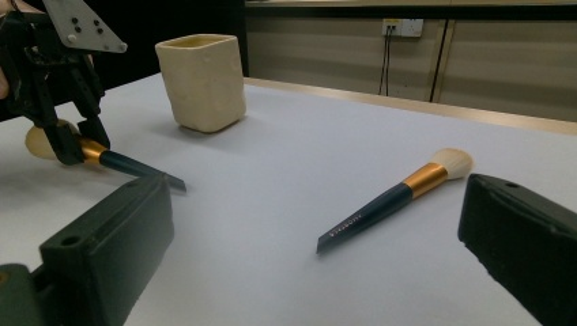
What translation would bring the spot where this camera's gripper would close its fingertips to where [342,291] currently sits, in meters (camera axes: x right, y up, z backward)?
(0.025, -0.074, -0.071)

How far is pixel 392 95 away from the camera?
1.48 m

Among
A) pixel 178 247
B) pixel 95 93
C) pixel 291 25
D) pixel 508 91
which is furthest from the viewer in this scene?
pixel 291 25

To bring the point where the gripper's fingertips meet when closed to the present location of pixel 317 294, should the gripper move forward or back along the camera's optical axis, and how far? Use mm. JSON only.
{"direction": "forward", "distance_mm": 71}

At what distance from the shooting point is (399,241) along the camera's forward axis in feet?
0.70

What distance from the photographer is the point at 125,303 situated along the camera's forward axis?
0.216ft

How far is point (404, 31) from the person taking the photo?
4.282 ft

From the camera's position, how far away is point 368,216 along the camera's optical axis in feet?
0.73

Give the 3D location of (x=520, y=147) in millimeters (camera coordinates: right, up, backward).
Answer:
(248, 16, -313)

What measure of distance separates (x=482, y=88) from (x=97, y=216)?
5.086ft

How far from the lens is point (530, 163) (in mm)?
286

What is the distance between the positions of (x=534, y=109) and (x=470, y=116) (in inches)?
43.74

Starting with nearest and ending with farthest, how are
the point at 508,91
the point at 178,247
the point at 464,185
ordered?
the point at 178,247, the point at 464,185, the point at 508,91

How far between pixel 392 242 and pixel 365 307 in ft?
0.19

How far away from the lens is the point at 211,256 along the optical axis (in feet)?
0.70

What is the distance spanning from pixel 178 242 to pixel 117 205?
0.565 ft

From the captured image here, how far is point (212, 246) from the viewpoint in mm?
221

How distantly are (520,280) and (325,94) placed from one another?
494mm

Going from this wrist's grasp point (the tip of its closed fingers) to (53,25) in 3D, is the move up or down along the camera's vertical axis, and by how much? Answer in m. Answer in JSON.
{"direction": "up", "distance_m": 0.119}

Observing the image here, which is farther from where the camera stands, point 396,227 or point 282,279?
point 396,227

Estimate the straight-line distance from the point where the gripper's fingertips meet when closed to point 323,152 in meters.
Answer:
0.22

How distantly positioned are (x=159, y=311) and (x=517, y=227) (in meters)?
0.19

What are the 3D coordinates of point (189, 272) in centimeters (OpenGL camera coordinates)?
(-6.7, -7.6, -20.3)

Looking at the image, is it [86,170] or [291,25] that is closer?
[86,170]

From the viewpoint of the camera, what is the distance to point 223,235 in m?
0.23

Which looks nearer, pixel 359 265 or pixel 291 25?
pixel 359 265

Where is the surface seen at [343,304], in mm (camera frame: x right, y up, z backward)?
(33, -85, -176)
